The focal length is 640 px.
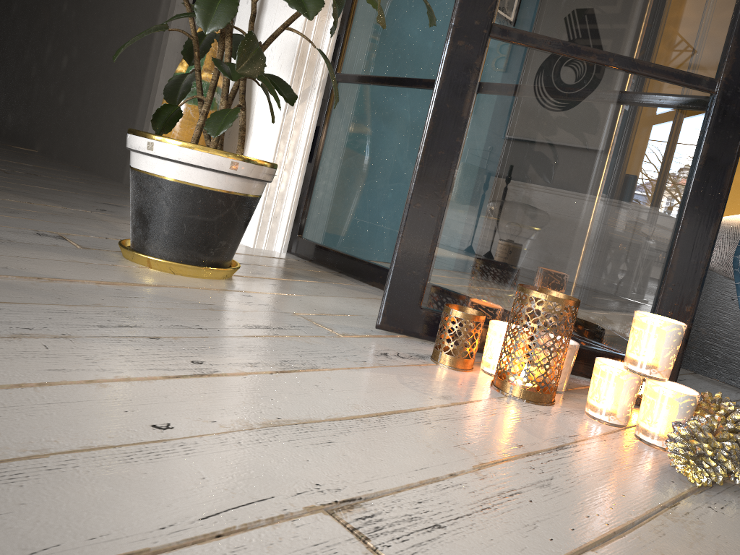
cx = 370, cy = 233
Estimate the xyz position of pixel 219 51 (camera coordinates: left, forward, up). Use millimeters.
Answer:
(366, 1555, 443)

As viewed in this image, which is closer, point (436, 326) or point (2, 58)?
point (436, 326)

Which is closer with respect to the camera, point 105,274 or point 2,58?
point 105,274

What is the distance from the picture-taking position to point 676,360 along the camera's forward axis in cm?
134

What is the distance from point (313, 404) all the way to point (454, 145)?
66 centimetres

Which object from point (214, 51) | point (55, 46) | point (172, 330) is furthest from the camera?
point (55, 46)

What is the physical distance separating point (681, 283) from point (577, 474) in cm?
68

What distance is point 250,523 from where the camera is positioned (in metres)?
0.52

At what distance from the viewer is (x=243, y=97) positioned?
1.54 meters

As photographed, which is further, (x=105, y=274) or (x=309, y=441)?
(x=105, y=274)

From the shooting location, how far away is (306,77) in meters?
2.18

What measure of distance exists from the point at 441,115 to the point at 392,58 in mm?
813

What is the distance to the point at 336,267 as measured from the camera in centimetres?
209

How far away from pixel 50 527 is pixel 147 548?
0.07 meters

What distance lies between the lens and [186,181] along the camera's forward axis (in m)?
1.40

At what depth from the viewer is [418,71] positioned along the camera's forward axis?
1955mm

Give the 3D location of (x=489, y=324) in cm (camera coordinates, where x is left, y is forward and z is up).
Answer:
(-23, 122, -17)

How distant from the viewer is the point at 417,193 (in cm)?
131

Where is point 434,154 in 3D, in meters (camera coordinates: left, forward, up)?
(-0.13, 1.30, 0.16)

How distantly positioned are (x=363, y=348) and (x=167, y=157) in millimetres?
602

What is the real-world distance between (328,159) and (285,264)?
418 millimetres

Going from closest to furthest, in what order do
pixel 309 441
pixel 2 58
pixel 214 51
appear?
pixel 309 441, pixel 214 51, pixel 2 58

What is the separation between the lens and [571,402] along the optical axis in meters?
1.16
